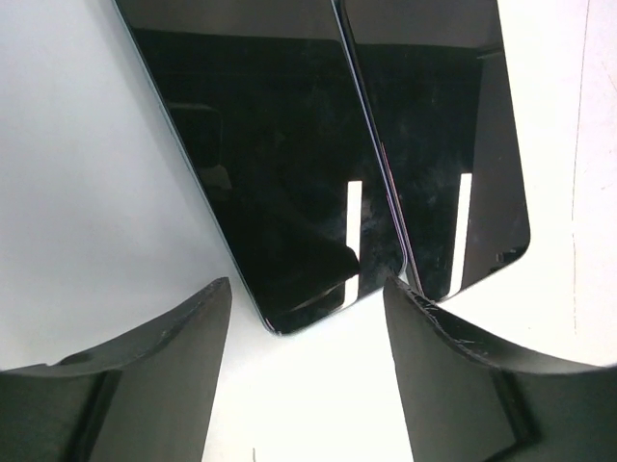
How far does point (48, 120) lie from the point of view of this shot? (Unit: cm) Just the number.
12.8
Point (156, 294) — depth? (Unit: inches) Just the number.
6.0
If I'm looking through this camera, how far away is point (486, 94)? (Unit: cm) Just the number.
17.7
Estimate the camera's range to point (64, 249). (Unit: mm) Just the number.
137
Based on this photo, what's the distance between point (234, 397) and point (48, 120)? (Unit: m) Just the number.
0.134
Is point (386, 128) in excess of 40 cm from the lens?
no
